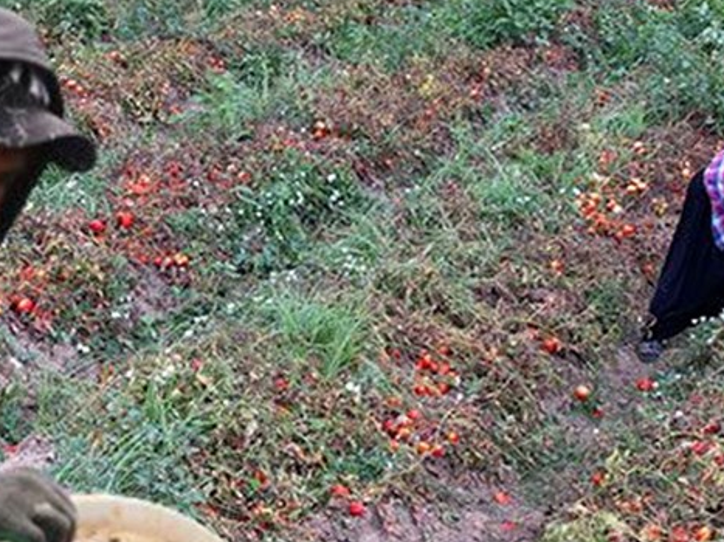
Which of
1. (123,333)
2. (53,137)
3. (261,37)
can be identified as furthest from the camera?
(261,37)

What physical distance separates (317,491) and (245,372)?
611 millimetres

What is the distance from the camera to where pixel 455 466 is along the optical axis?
5.31 m

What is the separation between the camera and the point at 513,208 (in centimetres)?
707

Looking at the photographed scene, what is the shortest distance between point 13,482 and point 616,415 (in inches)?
174

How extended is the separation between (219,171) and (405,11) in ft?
11.2

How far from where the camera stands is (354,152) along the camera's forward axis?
7756 millimetres

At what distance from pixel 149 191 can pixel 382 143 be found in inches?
54.5

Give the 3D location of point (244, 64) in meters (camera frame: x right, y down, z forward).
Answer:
(-0.67, -1.18, 9.20)

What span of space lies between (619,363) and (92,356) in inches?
83.3

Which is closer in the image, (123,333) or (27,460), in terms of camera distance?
(27,460)

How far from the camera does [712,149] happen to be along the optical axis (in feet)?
27.5

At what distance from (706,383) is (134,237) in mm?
2399

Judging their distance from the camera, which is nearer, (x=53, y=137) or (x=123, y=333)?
(x=53, y=137)

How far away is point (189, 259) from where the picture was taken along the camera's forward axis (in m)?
6.69

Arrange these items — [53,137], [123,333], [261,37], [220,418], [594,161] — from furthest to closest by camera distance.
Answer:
1. [261,37]
2. [594,161]
3. [123,333]
4. [220,418]
5. [53,137]

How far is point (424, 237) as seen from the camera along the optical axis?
6.78 meters

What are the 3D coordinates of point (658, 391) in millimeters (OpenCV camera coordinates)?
(1088, 443, 5977)

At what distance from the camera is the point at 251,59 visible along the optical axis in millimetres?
9137

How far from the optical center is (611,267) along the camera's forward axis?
6.91m

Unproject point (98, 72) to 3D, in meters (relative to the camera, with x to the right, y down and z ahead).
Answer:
(-1.40, -1.06, 8.58)

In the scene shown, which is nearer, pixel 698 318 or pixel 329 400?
pixel 329 400

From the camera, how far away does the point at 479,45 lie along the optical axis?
958 centimetres
